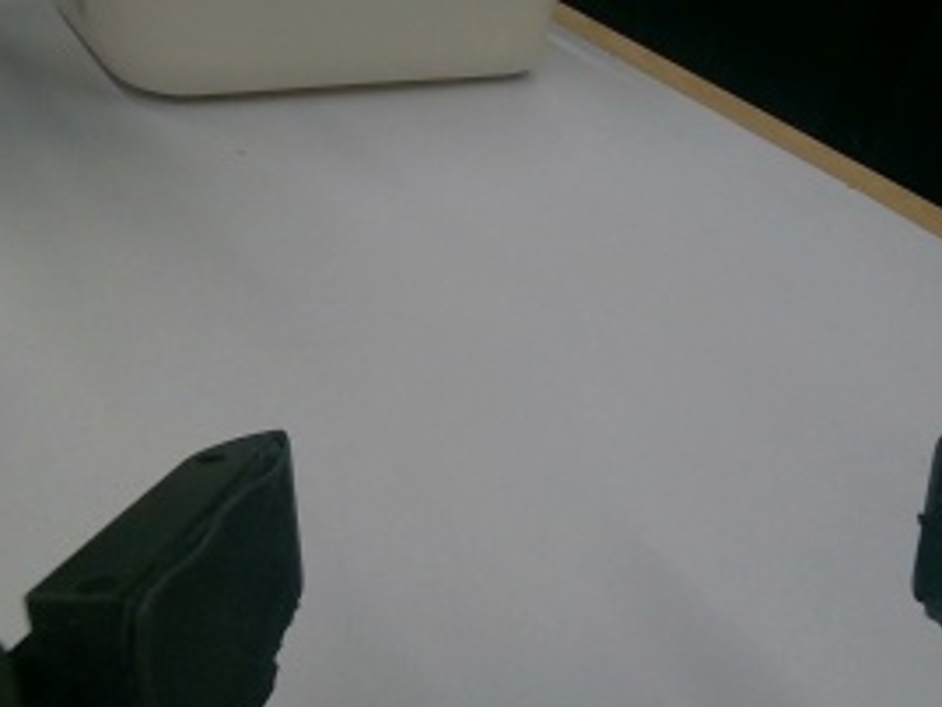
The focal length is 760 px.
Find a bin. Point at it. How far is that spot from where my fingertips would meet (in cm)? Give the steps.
Where the fingertips would meet: pixel (601, 478), depth ≈ 11.2 cm
Bin: pixel (309, 40), depth ≈ 35.8 cm
Forward = object depth - fingertip depth = 35.8 - 11.2 = 24.6 cm
Right of the fingertips ≈ -11.8 cm
Down from the fingertips ≈ -18.9 cm
Straight-line distance = √(forward² + right² + down²) = √(24.6² + (-11.8)² + (-18.9)²) = 33.2 cm
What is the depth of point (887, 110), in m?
1.397
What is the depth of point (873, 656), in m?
0.194
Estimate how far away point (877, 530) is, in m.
0.228
